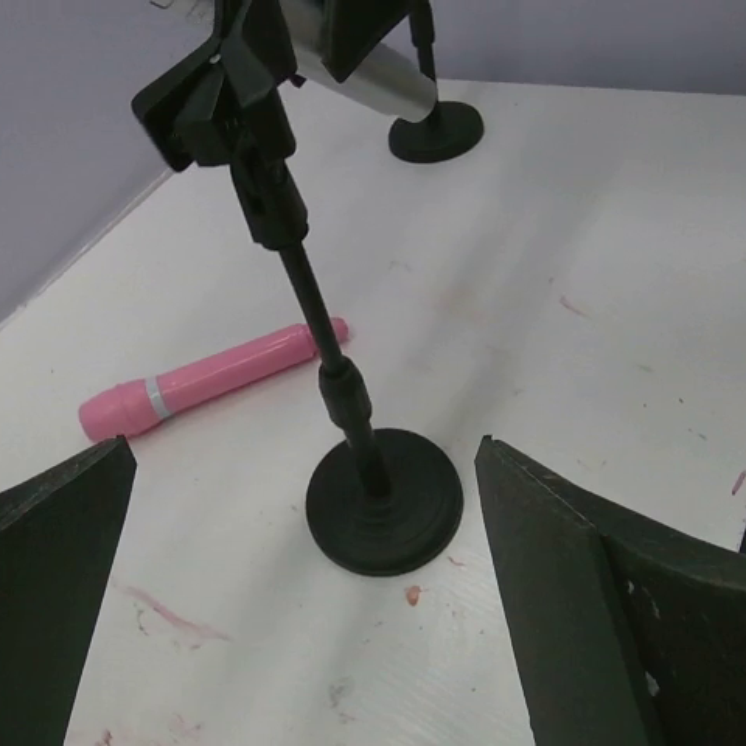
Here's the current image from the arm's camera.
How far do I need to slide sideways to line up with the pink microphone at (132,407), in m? left: 0.153 meters
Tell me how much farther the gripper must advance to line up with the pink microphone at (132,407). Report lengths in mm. 219 millimeters
